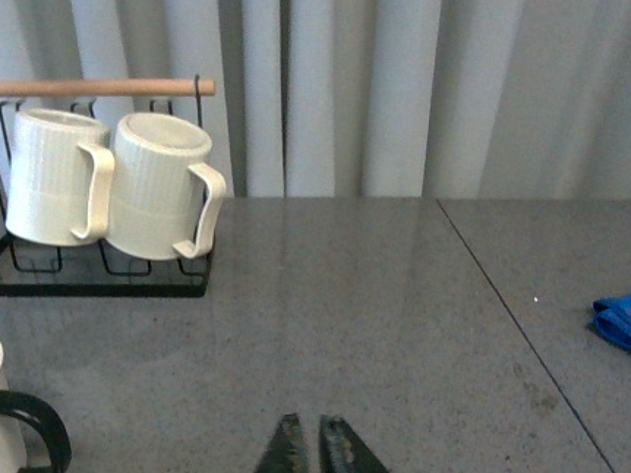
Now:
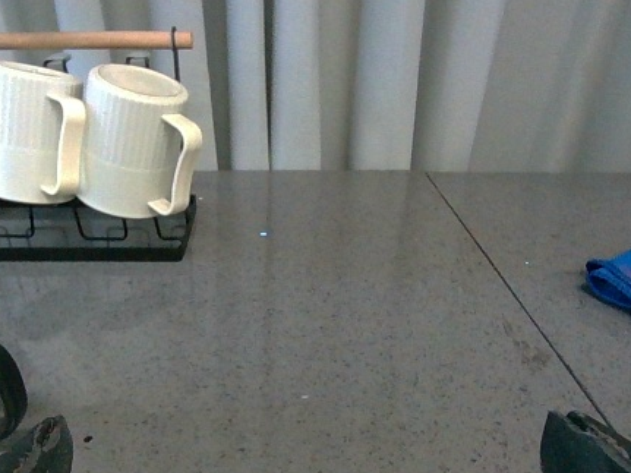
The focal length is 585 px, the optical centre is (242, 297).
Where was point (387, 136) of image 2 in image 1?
[399, 164]
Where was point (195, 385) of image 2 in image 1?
[222, 430]
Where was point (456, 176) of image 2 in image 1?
[466, 203]
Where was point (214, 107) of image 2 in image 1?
[231, 137]
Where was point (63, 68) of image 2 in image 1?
[90, 111]
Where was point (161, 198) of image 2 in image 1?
[185, 240]
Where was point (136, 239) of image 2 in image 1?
[159, 274]
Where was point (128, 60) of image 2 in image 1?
[151, 104]
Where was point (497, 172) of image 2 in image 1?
[506, 196]
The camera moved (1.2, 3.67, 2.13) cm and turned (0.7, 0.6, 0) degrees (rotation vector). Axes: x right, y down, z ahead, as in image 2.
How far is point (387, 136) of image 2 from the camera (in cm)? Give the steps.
Same point in image 1: (399, 164)
Lens distortion: small
Without the rotation = (399, 164) rotated by (-0.7, -0.6, 0) degrees = (392, 172)
Shift in y = 172 - 136 = 36 px
Pixels from centre = 172 - 297 = -125 px
Depth = (focal length * move down - pixels from centre * move ahead) / shift = (585 * 3.67 - (-125) * 2.13) / 36 = (2146.95 - (-266.25)) / 36 = 2413.2 / 36 = 67.0 cm
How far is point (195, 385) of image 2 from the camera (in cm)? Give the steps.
Same point in image 1: (222, 430)
Lens distortion: small
Without the rotation = (222, 430) rotated by (-0.7, -0.6, 0) degrees = (216, 438)
Shift in y = 438 - 385 = 53 px
Pixels from centre = 438 - 297 = 141 px
Depth = (focal length * move down - pixels from centre * move ahead) / shift = (585 * 3.67 - 141 * 2.13) / 53 = (2146.95 - 300.33) / 53 = 1846.62 / 53 = 34.8 cm
